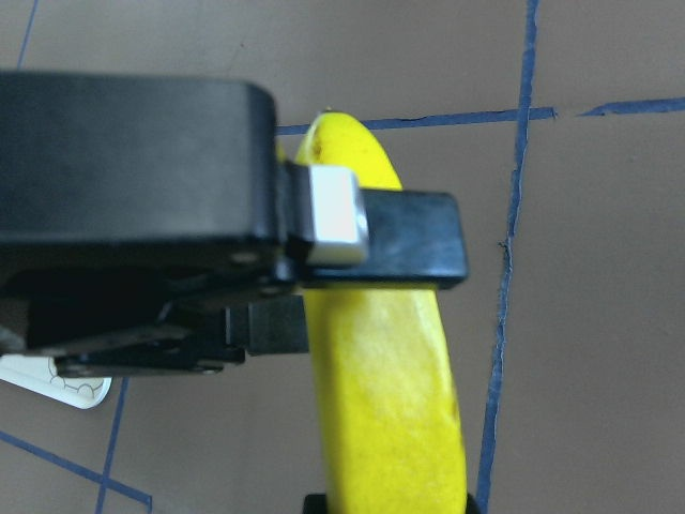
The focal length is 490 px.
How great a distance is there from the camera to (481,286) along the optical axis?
396mm

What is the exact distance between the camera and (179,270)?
0.083 meters

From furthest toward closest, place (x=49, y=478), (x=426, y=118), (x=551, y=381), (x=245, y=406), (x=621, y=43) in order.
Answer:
(x=49, y=478), (x=245, y=406), (x=426, y=118), (x=621, y=43), (x=551, y=381)

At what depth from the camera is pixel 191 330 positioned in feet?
0.378

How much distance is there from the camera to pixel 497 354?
38.1 centimetres

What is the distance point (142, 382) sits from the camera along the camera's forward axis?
0.544 m

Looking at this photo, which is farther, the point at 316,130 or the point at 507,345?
the point at 507,345

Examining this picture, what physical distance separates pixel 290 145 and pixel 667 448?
408 millimetres

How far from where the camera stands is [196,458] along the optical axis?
491 mm

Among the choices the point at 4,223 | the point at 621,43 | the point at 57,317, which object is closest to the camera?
the point at 4,223

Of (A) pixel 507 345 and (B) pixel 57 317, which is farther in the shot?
(A) pixel 507 345

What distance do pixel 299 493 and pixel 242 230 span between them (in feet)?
1.377

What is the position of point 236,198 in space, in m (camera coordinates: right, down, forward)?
(-0.016, -0.008, 0.072)

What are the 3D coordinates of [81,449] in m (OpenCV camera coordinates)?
(-0.300, 0.222, 0.566)

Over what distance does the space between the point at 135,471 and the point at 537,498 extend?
402 millimetres

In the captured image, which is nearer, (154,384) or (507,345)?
(507,345)

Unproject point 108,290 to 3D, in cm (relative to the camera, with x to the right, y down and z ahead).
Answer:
(-4.3, 0.6, 9.0)

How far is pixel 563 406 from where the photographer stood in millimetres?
353

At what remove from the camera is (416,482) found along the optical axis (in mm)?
118

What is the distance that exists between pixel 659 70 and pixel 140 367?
1.330 feet

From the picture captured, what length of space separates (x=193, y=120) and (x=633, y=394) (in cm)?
36.0

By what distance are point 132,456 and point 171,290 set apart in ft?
1.710

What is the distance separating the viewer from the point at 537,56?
0.412m
